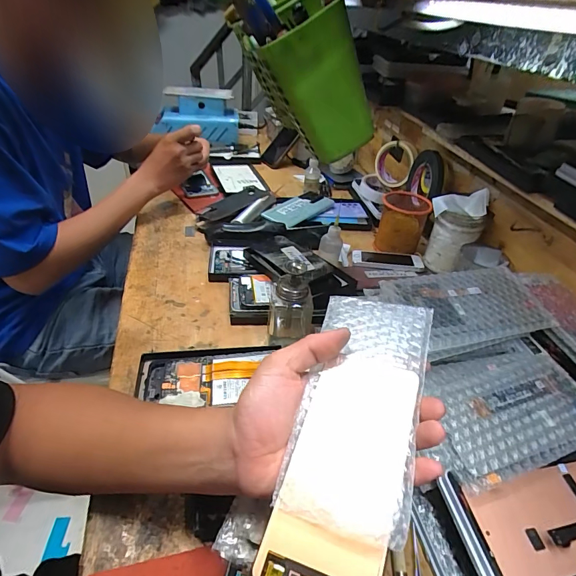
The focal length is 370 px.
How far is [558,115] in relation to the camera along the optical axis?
1.533ft

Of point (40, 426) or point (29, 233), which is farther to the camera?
point (29, 233)

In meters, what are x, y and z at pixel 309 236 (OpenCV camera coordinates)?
(0.040, -0.094, 0.683)

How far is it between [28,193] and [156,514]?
48.6cm

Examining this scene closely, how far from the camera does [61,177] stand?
702 mm

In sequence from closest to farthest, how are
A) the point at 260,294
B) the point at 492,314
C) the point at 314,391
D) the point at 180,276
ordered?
1. the point at 314,391
2. the point at 492,314
3. the point at 260,294
4. the point at 180,276

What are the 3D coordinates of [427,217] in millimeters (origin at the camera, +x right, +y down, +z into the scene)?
(253, -127, 674)

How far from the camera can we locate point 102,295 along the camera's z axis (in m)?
0.737

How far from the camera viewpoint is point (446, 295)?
397 mm

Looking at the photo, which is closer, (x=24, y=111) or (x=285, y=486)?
(x=285, y=486)

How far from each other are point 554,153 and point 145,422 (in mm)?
554

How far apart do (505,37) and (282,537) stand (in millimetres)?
321

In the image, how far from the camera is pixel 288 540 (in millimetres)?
226

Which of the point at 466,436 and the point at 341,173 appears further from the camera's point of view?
the point at 341,173

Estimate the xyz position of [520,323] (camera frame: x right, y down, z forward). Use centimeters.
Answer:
(24.1, 3.7, 38.8)

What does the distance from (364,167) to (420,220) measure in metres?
0.363

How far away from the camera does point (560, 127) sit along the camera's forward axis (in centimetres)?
47.4

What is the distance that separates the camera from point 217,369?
0.426 meters

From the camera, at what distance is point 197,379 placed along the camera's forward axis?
16.37 inches

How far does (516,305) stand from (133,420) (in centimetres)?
39.7

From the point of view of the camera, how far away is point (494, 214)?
1.881 feet

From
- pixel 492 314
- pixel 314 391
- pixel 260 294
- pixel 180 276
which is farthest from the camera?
pixel 180 276
